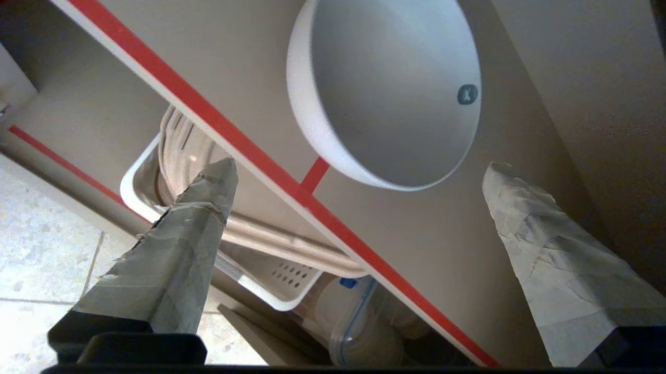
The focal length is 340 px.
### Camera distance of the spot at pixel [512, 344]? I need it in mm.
338

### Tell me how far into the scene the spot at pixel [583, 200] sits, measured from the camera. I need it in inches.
16.7

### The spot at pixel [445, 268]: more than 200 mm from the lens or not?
Yep.

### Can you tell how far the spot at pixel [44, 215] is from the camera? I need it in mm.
520

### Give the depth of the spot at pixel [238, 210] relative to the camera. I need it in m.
0.281

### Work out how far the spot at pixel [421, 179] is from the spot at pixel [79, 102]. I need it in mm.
534

